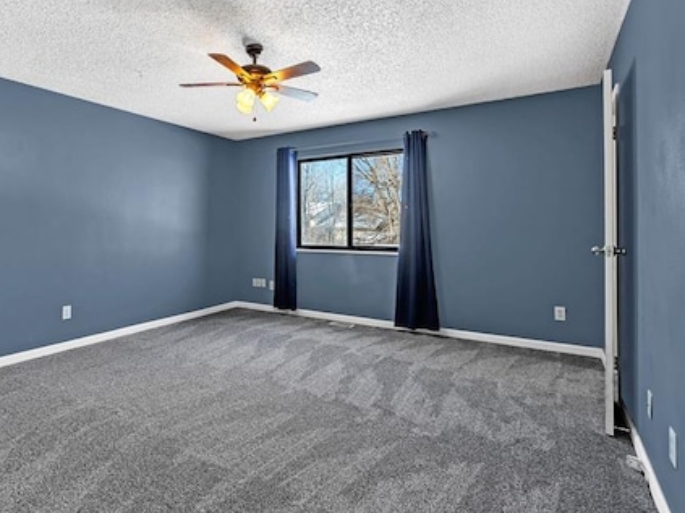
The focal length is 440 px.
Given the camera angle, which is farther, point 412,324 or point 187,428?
point 412,324

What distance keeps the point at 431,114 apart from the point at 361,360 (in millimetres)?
2672

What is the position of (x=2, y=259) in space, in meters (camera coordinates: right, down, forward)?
(-2.83, 0.03, 3.27)

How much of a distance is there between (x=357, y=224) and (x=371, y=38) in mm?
2704

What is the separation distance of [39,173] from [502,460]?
4011 mm

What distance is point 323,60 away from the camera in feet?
10.3

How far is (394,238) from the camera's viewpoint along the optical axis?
5.13 m

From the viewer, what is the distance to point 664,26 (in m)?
1.84

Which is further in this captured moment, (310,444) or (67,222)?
(67,222)

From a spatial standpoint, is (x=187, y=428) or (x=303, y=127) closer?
(x=187, y=428)

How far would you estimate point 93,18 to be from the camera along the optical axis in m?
2.31

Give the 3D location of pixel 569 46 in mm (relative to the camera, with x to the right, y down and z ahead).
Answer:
(1532, -1468, 3182)

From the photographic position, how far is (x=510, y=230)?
447 cm

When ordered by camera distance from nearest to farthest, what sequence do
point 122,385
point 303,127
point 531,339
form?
1. point 122,385
2. point 531,339
3. point 303,127

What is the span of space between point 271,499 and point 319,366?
1.75 m

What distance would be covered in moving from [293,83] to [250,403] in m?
2.62

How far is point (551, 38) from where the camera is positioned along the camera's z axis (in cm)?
303

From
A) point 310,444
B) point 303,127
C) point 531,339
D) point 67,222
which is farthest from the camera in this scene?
point 303,127

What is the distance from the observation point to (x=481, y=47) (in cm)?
311

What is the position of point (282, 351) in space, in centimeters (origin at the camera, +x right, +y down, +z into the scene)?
(-57, 85, 398)

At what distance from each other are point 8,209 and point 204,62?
6.82ft

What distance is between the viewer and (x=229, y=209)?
5.84 m

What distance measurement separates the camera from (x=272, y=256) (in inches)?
225
